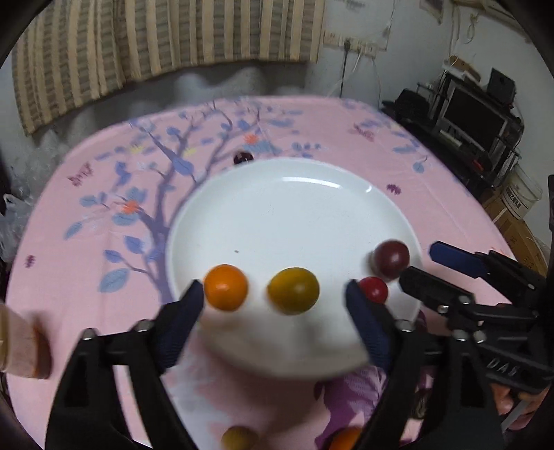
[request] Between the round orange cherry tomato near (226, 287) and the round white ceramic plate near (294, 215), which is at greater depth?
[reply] The round white ceramic plate.
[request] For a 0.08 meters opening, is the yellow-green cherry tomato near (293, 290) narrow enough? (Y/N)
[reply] Y.
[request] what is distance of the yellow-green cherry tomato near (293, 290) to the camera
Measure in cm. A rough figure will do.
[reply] 15 centimeters.
